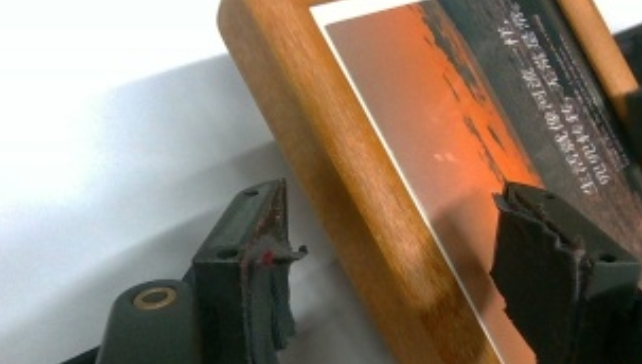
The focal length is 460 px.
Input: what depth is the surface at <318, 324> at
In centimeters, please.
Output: I'd say 12.6 cm.
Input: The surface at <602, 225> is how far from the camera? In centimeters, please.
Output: The surface at <602, 225> sits about 12.0 cm away.
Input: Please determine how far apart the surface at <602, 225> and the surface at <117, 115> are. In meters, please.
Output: Around 0.143 m.
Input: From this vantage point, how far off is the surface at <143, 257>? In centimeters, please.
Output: 12.3 cm, roughly.
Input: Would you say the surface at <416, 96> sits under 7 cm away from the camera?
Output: no
